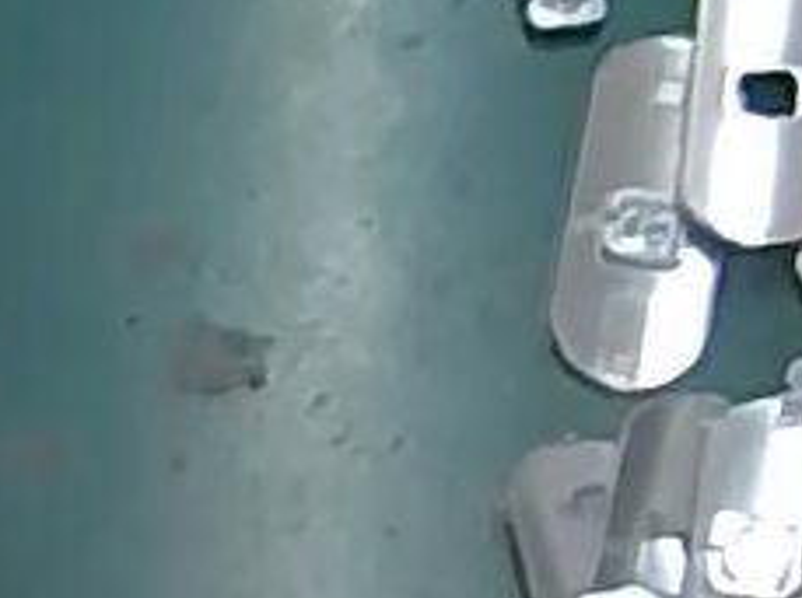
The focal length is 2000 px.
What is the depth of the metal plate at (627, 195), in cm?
24.7
